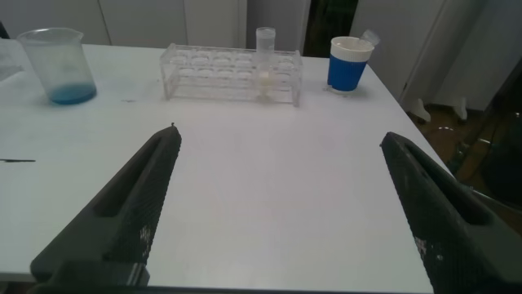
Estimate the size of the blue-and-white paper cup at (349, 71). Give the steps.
True size ≈ 10.0 cm
Opposite edges: (348, 91), (353, 38)
Apparent size = √((353 - 348)² + (91 - 38)²) = 53 px
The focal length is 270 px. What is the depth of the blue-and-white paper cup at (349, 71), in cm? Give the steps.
Distance from the camera = focal length × true size / apparent size = 270 × 10.0 / 53 = 50.9 cm
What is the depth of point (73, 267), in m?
0.062
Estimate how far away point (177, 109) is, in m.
0.449
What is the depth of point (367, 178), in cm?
34.7
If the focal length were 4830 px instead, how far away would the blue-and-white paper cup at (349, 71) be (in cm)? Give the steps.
Distance from the camera = focal length × true size / apparent size = 4830 × 10.0 / 53 = 911.3 cm
